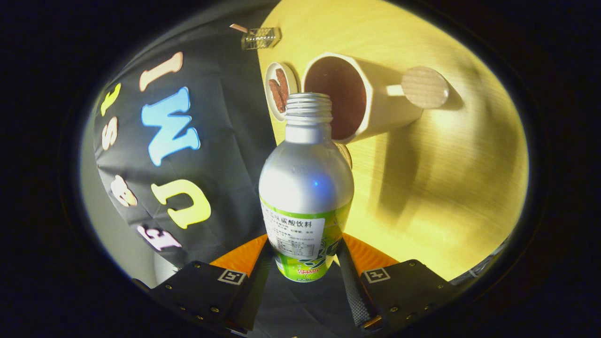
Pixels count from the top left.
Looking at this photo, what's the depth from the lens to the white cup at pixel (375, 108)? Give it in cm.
around 9.0 cm
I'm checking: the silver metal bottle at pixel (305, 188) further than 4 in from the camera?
no
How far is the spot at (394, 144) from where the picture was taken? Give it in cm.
around 19.2 cm
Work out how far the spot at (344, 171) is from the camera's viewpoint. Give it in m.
around 0.087 m
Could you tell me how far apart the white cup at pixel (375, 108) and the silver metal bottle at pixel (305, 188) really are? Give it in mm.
around 80 mm
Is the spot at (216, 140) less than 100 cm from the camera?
yes
